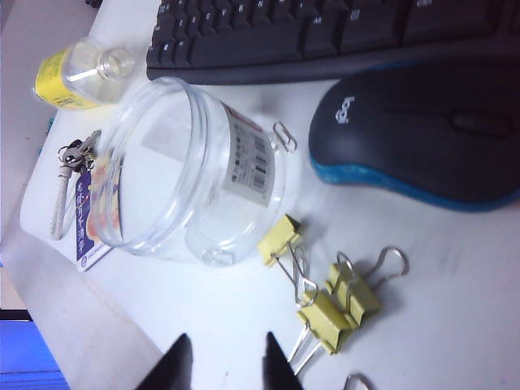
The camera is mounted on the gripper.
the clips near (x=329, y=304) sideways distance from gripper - right by 0.04 m
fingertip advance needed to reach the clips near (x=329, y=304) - 0.06 m
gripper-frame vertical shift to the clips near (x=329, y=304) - down by 0.05 m
